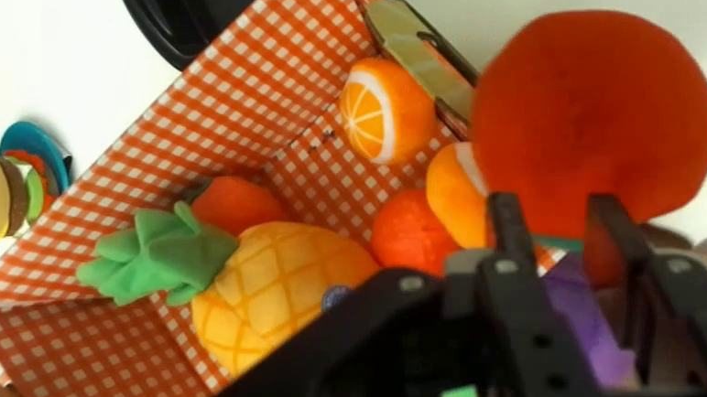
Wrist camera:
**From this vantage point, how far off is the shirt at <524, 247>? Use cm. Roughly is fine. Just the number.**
Not in the image.

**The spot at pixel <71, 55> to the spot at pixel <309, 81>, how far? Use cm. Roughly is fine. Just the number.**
28

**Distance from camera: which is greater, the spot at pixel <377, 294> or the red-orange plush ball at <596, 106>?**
red-orange plush ball at <596, 106>

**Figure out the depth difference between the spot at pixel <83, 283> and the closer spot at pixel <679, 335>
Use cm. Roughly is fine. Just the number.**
26

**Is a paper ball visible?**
Nope.

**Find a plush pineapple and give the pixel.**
<277, 288>

